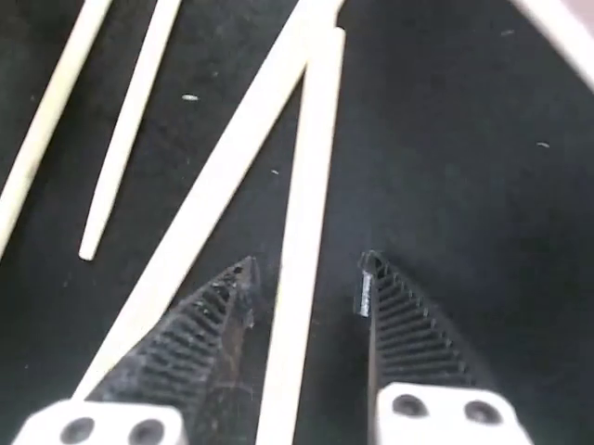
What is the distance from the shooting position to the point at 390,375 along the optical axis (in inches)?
3.44

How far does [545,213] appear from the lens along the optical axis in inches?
5.51

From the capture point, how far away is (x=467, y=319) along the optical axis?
0.142 metres

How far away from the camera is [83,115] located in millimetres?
134

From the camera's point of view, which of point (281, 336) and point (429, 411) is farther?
point (281, 336)

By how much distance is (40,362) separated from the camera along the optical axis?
0.139 metres

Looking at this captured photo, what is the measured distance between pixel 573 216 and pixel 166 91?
13.9cm

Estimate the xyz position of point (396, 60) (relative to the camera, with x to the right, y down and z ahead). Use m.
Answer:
(0.033, -0.050, 0.135)

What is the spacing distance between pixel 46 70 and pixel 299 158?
3.30 inches

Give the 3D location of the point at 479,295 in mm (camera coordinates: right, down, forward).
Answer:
(63, 26, 141)

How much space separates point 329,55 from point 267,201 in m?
0.051

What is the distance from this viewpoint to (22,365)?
0.139 metres

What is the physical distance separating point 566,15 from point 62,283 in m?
0.179

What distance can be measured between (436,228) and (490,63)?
56mm

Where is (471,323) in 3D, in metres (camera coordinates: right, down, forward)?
(0.060, 0.036, 0.142)

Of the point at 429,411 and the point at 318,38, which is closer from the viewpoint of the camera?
the point at 429,411

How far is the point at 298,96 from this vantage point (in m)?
0.135

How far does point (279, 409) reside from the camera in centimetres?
14.1

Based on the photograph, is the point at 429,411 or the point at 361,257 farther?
the point at 361,257

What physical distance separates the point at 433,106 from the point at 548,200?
0.163 feet

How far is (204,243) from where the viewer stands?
0.453 feet
